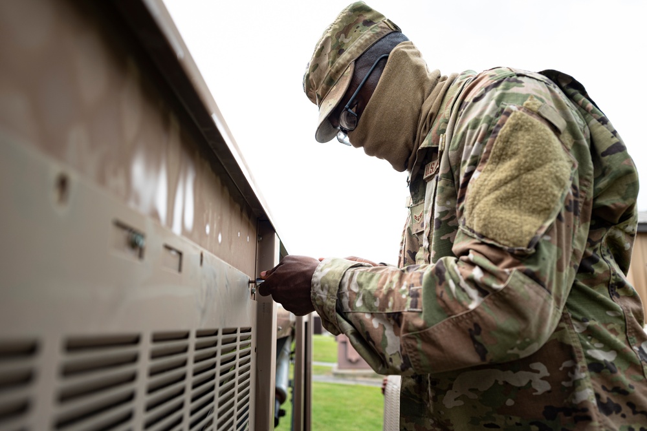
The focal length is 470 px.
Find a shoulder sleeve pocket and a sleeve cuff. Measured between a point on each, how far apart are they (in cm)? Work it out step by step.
Shoulder sleeve pocket: pixel (517, 181), depth ≈ 58.9 cm
Sleeve cuff: pixel (329, 290), depth ≈ 70.4 cm
Difference across the image ≈ 28.0 cm
Depth difference = 70.4 − 58.9 = 11.5 cm
Straight-line distance = √(difference across the image² + depth difference²) = √(28.0² + 11.5²) = 30.3 cm
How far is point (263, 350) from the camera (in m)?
0.86
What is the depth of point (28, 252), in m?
0.33
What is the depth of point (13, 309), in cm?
32.7
